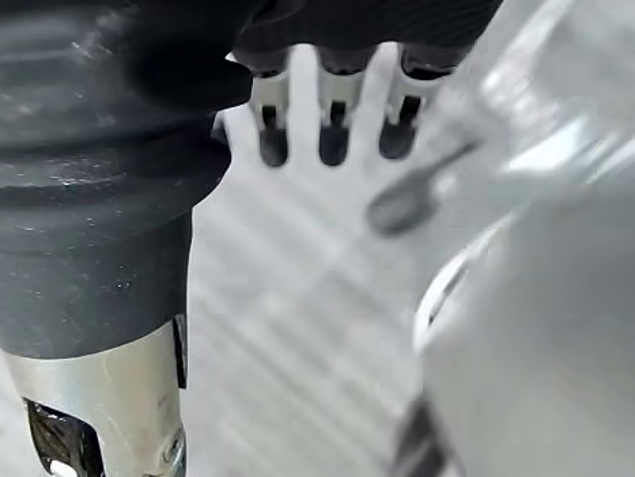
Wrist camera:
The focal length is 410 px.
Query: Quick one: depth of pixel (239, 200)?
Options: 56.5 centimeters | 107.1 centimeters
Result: 56.5 centimeters
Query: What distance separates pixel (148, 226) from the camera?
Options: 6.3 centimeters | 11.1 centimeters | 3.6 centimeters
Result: 6.3 centimeters
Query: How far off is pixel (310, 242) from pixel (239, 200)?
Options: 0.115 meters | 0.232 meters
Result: 0.115 meters
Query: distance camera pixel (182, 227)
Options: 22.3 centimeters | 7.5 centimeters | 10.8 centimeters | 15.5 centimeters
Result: 7.5 centimeters
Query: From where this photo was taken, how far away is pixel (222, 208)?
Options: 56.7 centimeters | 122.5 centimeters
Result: 56.7 centimeters
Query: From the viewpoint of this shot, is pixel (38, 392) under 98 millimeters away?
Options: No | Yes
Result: Yes
